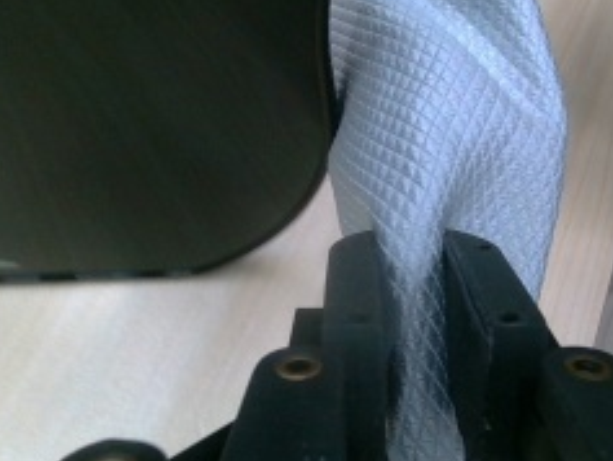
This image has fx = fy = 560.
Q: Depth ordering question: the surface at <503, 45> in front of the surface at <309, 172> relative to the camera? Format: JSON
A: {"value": true}
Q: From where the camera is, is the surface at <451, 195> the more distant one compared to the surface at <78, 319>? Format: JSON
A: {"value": false}
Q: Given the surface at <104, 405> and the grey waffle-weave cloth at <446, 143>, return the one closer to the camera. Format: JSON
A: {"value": "grey waffle-weave cloth at <446, 143>"}
